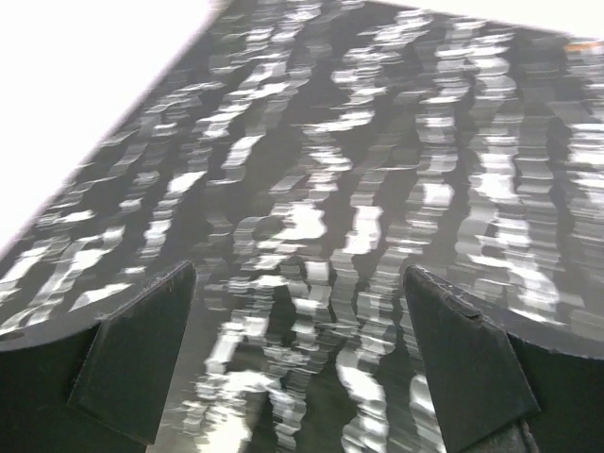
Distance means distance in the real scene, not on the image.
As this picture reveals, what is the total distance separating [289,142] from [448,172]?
0.531ft

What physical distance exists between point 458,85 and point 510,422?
43.5 centimetres

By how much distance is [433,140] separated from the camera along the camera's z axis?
38.1 cm

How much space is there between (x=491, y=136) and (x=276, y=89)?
0.24 metres

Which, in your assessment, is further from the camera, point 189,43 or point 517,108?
point 189,43

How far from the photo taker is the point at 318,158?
36.9 cm

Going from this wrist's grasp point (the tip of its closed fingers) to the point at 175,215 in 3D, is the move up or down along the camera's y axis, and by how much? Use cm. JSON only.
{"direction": "up", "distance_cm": 3.2}

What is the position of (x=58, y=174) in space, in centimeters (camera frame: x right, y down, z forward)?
(-24.4, -5.6, 36.3)

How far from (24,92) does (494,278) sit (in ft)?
1.47

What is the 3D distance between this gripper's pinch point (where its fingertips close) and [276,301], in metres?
0.14

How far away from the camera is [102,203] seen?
34.2 centimetres

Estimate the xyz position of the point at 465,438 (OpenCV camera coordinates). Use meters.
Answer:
(0.043, 0.055, 0.096)

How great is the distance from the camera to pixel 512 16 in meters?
0.50

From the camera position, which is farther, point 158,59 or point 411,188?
point 158,59

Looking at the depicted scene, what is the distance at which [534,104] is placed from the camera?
0.41m

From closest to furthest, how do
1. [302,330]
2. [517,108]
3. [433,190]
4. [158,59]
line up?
[302,330] → [433,190] → [517,108] → [158,59]

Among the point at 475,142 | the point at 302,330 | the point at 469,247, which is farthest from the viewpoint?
the point at 475,142

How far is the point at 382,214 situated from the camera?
1.084 feet

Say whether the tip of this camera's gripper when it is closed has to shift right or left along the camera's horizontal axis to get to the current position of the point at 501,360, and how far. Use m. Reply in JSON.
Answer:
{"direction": "right", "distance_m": 0.045}

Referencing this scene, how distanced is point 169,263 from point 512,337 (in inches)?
10.87

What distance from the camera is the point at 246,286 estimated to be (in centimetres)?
29.4

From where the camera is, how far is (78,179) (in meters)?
0.36

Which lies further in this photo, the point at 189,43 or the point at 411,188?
the point at 189,43

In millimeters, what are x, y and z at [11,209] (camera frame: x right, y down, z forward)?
(-272, -19, 339)

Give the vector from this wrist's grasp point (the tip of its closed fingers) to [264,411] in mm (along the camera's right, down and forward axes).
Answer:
(-24, 102, 95)

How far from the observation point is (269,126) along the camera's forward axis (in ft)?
1.30

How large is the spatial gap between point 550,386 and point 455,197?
0.30 m
